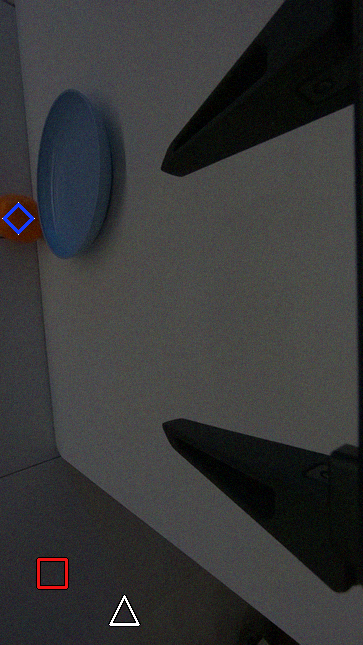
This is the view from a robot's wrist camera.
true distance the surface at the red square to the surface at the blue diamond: 62.5 cm.
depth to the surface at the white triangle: 68.0 cm.
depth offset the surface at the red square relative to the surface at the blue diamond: 8.8 cm.
